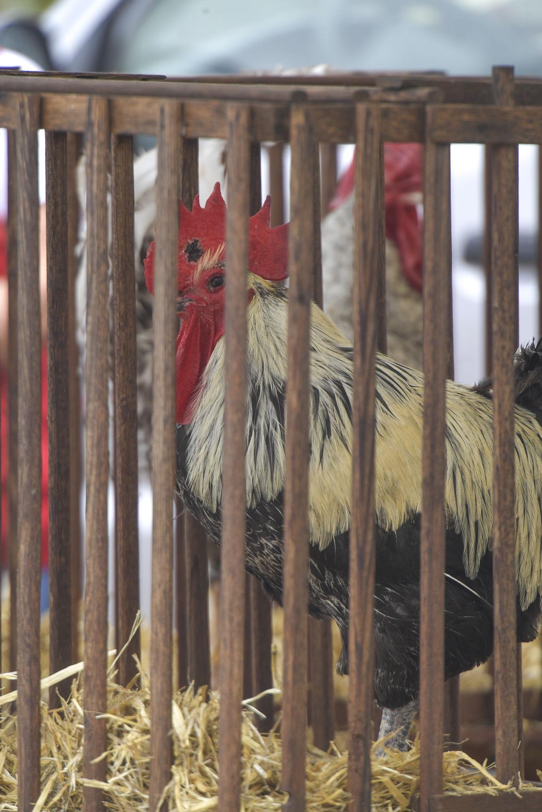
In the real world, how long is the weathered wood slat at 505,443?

Approx. 510 mm.

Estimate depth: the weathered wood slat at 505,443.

Approx. 957 mm.

